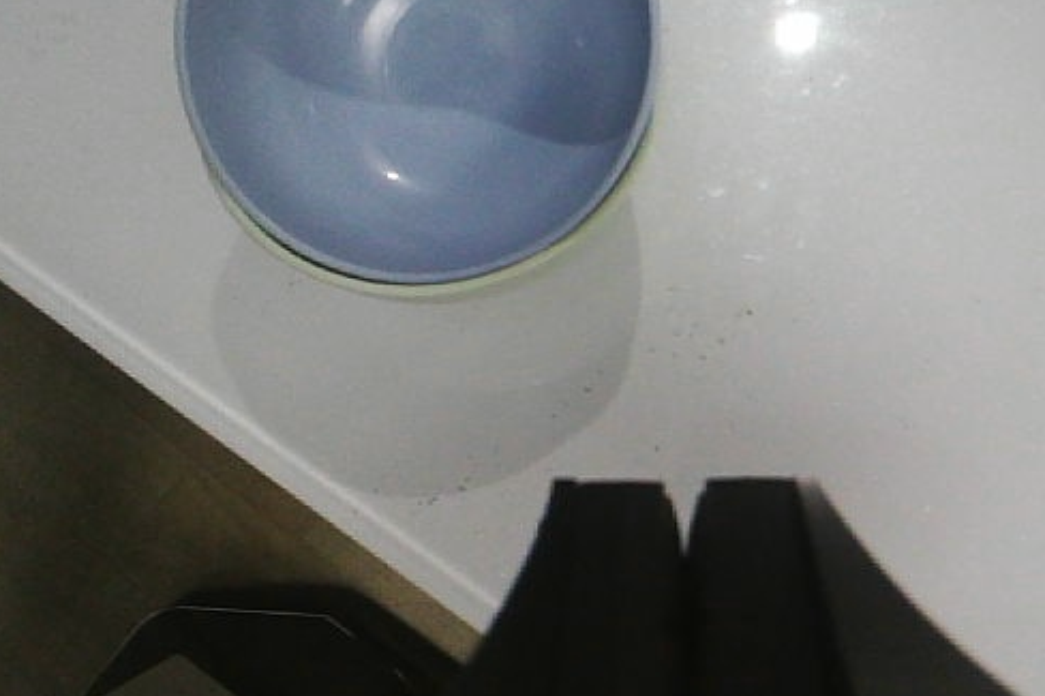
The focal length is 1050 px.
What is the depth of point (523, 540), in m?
0.321
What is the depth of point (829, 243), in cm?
35.1
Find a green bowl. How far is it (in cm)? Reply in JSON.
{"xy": [598, 198], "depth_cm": 29.0}
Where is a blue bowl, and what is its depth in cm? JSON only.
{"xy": [418, 31], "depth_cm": 35.5}
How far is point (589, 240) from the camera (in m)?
0.353
